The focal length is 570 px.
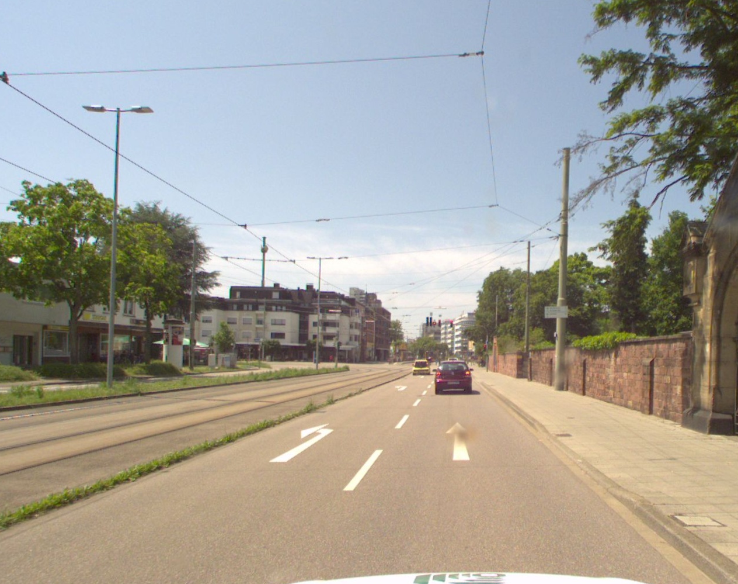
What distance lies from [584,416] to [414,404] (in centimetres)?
672

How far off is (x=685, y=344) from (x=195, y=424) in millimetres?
11011

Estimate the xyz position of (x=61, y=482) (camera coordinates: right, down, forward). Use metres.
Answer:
(-3.72, 2.35, 7.41)

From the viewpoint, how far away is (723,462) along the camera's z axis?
6.96 metres

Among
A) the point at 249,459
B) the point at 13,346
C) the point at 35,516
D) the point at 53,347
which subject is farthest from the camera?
the point at 53,347

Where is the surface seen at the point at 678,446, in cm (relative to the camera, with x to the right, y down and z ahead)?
(499, 243, 828)

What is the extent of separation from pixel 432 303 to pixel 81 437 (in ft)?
183

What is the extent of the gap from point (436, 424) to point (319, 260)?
40.4 meters

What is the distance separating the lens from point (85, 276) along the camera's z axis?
109ft

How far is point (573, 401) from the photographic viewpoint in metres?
17.0

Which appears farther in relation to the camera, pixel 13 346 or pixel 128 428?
pixel 13 346

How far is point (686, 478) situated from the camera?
6.16 meters

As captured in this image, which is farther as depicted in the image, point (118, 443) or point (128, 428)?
point (128, 428)

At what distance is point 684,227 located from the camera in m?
10.7

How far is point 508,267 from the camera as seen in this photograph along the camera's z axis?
77382mm

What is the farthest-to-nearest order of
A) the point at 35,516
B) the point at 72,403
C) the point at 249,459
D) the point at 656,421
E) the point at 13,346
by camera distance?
1. the point at 13,346
2. the point at 72,403
3. the point at 656,421
4. the point at 249,459
5. the point at 35,516

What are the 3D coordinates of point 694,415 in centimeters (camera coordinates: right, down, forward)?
(643, 238, 1015)

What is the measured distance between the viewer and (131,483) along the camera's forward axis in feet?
25.0

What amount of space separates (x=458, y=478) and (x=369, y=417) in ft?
26.4

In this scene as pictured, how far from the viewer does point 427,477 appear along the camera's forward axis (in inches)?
279

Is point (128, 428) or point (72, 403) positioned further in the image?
point (72, 403)

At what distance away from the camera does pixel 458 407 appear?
17.1 m

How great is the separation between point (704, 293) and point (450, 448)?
5.94m
